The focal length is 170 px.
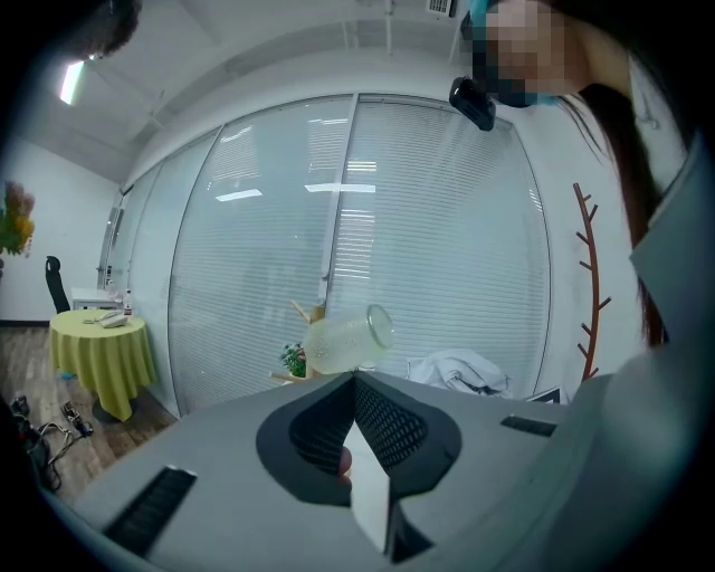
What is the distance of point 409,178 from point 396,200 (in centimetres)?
13.6

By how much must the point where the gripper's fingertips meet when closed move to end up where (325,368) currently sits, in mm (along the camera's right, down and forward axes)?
(-48, 52, 90)

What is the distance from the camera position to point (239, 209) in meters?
0.718

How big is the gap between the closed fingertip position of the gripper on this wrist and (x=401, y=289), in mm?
544

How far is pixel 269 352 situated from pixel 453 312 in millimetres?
780

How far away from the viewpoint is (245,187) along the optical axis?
72.5 centimetres

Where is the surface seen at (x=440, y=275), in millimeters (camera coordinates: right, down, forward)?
(324, -39, 616)

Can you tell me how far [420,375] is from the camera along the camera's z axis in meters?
0.510

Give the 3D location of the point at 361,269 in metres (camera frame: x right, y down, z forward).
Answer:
(0.016, -0.061, 0.649)

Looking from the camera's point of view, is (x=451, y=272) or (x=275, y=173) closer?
(x=451, y=272)

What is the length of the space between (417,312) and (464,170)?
70.9cm

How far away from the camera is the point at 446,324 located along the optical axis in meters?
0.602

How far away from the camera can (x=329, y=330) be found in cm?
19.1

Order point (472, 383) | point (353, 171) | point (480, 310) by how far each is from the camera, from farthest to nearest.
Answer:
point (353, 171) > point (480, 310) > point (472, 383)

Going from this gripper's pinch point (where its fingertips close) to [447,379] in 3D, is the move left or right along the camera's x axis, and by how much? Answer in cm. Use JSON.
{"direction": "right", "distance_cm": 26.0}

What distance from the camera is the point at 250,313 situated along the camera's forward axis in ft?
2.224

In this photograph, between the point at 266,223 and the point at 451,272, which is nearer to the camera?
the point at 451,272

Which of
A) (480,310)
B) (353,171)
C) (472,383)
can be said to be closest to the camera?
(472,383)

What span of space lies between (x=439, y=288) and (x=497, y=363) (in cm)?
43.5

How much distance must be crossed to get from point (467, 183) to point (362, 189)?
0.489m

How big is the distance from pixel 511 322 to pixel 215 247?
1.465 m

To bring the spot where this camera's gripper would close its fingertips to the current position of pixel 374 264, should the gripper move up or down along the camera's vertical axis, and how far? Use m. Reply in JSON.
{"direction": "up", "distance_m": 0.136}

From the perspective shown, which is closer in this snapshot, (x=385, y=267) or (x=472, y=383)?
(x=472, y=383)

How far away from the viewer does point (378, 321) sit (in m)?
0.174

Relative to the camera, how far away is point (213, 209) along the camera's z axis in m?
0.739

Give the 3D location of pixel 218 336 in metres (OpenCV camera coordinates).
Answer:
(-0.702, 0.261, 0.691)

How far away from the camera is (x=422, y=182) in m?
0.645
